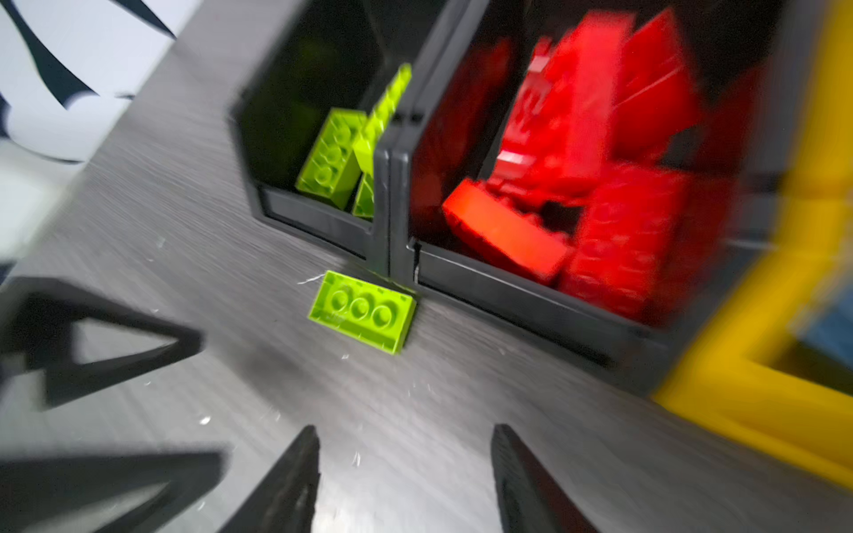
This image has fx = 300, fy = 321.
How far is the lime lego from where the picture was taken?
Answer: 18.2 centimetres
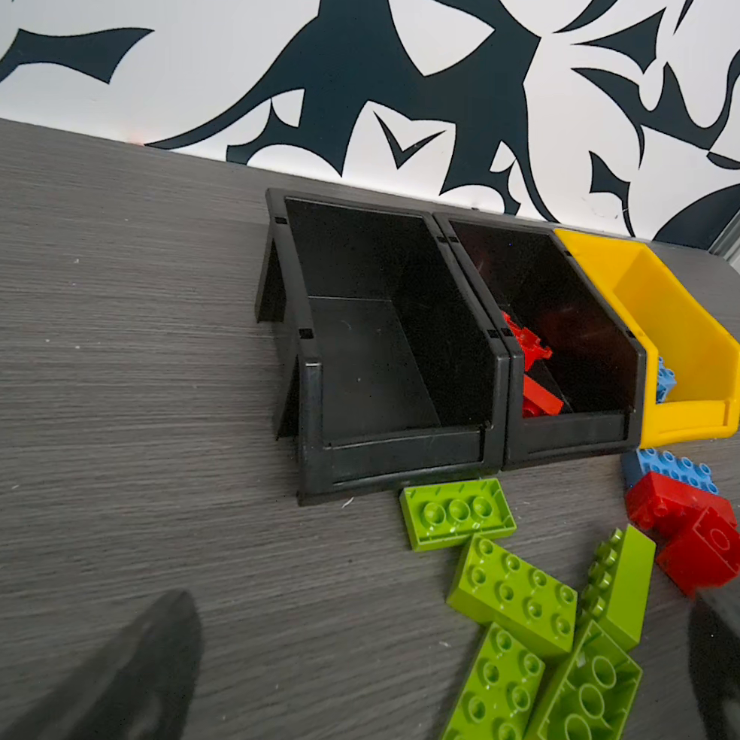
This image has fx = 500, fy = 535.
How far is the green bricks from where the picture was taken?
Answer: 26.3 centimetres
